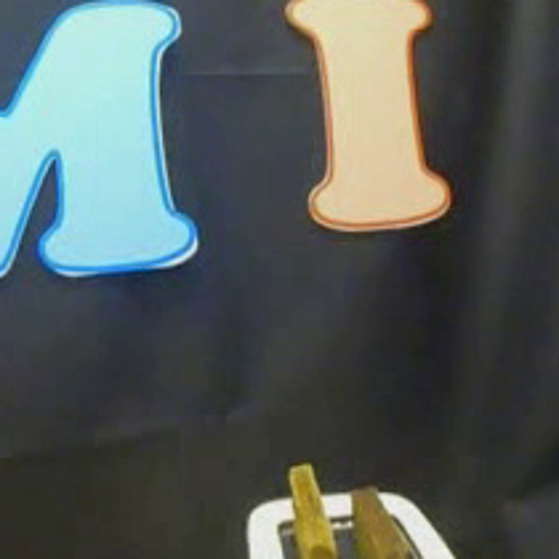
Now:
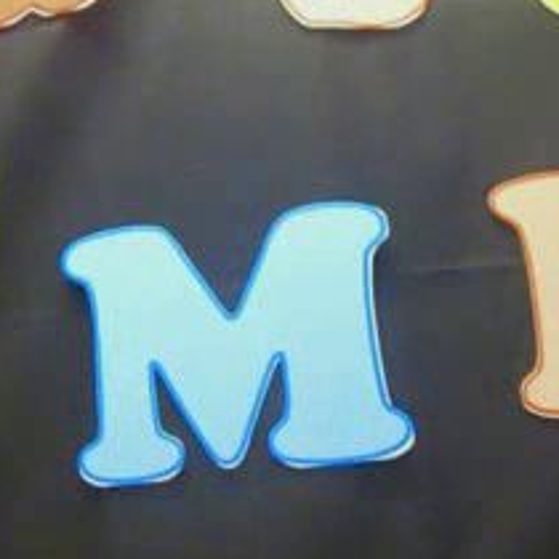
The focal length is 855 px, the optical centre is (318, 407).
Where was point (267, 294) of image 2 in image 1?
[44, 90]
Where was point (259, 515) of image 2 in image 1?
[25, 330]
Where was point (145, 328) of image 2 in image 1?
out of view
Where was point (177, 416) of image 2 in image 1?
out of view
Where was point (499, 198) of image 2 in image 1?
[297, 9]
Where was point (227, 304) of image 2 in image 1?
out of view
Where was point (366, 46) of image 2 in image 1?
out of view
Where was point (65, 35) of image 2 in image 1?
out of view
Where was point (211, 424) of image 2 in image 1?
out of view
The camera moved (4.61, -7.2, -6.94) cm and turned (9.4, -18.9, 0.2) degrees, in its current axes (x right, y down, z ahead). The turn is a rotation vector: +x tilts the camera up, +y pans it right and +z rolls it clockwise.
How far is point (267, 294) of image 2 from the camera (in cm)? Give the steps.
Same point in image 1: (44, 90)
Lens distortion: too large to triangulate
Depth by eye ≈ 91.0 cm
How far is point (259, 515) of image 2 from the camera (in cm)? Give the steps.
Same point in image 1: (25, 330)
Lens distortion: too large to triangulate
Depth by eye ≈ 90.3 cm
